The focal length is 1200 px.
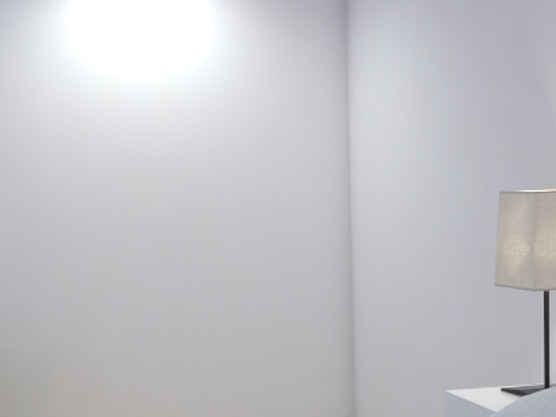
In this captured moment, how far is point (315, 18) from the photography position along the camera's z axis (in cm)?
559

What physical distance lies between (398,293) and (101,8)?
1812 millimetres

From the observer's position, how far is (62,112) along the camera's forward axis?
530 cm

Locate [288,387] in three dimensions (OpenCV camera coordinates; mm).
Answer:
(48, 842, 5589)

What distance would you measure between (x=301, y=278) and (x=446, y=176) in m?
1.23

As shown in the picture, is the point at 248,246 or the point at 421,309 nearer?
the point at 421,309

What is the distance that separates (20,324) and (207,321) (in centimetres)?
85

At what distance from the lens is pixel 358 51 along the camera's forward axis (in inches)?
216

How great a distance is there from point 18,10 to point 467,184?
2158mm

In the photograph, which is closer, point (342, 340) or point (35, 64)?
point (35, 64)

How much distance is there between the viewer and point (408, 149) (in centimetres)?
493

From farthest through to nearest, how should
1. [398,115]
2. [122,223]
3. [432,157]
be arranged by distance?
1. [122,223]
2. [398,115]
3. [432,157]

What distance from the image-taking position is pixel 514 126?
4021 mm

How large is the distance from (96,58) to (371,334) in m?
1.74

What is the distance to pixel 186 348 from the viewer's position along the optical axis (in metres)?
5.46

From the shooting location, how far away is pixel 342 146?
5.64 meters

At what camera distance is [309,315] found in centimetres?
561

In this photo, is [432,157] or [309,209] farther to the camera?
[309,209]

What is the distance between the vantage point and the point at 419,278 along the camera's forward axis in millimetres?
4854

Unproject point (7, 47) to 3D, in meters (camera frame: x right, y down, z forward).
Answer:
(-1.19, -0.71, 5.23)

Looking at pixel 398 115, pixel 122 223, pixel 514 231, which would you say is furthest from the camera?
pixel 122 223

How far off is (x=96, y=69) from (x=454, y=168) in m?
1.74

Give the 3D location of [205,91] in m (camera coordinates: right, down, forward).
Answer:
(-0.33, -0.53, 5.46)
